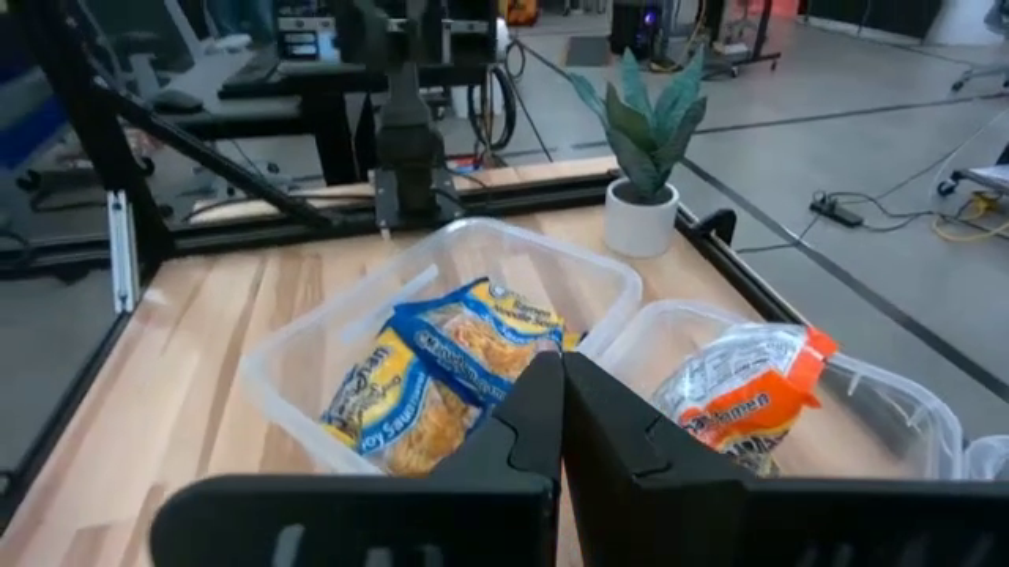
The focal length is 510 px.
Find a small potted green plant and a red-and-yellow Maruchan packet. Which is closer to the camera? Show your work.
Small potted green plant: at (650, 126), depth ≈ 58.1 cm
Red-and-yellow Maruchan packet: at (733, 396), depth ≈ 27.0 cm
Compare the depths: 27.0 < 58.1
Closer: red-and-yellow Maruchan packet
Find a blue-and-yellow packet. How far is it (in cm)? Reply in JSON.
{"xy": [478, 331], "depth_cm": 41.6}
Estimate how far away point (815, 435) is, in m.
0.456
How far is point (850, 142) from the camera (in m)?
3.334
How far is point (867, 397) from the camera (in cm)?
32.0
